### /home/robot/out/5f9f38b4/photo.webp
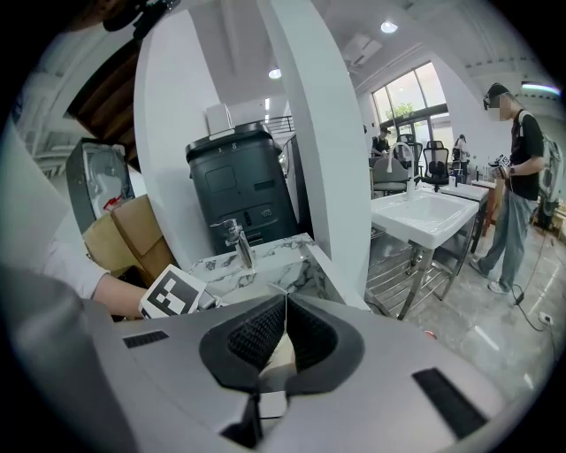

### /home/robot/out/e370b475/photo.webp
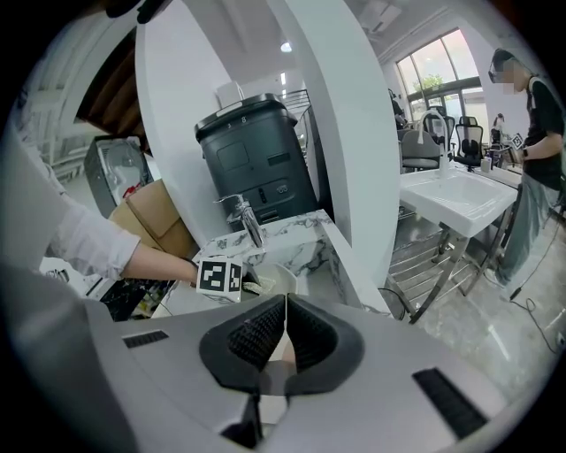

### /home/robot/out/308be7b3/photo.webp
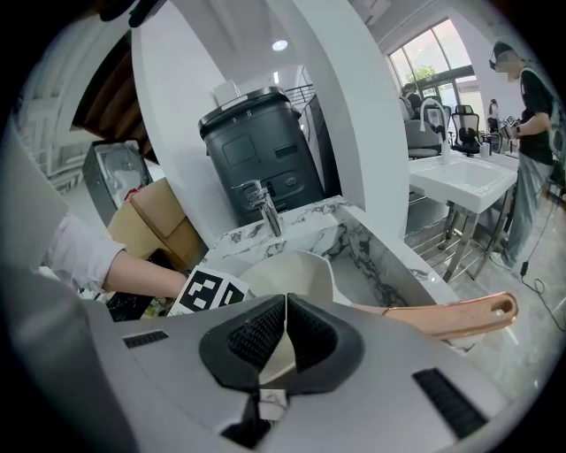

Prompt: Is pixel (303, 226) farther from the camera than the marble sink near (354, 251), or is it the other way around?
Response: pixel (303, 226)

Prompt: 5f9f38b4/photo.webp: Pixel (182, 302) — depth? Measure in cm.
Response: 13.1 centimetres

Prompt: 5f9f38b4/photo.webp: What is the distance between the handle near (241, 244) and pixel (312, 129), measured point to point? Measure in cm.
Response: 45.4 centimetres

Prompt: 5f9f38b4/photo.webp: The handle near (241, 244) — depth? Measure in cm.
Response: 40.5 centimetres

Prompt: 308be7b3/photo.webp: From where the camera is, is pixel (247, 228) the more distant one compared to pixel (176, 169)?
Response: no

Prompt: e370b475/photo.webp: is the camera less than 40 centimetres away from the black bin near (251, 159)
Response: no

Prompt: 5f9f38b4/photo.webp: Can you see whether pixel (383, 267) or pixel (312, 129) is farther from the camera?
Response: pixel (383, 267)

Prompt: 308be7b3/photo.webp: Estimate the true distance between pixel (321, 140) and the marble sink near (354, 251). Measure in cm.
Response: 89.7 centimetres

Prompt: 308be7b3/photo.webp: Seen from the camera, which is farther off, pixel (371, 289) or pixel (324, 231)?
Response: pixel (324, 231)

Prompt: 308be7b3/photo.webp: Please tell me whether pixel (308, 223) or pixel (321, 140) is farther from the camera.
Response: pixel (321, 140)

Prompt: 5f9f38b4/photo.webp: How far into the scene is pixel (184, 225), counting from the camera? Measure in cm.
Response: 76.2 centimetres

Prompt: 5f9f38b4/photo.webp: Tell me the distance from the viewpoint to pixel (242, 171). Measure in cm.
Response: 69.5 centimetres

